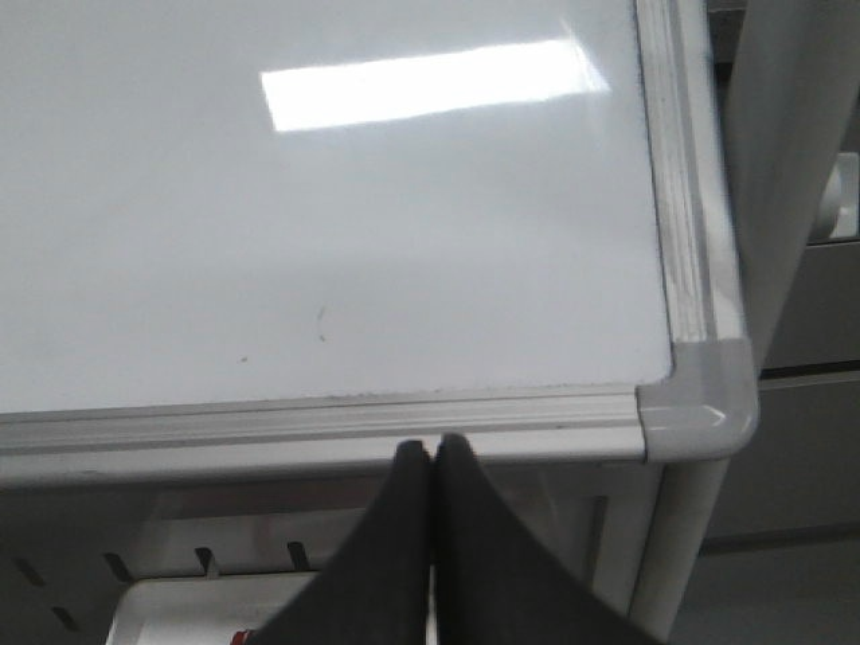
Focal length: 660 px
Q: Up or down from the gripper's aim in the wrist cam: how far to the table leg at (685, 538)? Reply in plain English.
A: Viewed through the wrist-mounted camera, the table leg at (685, 538) is displaced vertically from the gripper's boresight by 9.9 centimetres down.
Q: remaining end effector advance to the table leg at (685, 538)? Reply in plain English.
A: The table leg at (685, 538) lies ahead of the gripper tips, along the gripper axis, by 10.5 centimetres.
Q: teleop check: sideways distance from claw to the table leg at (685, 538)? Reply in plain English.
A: The sideways correction needed to align the end effector with the table leg at (685, 538) is 9.6 centimetres to the right.
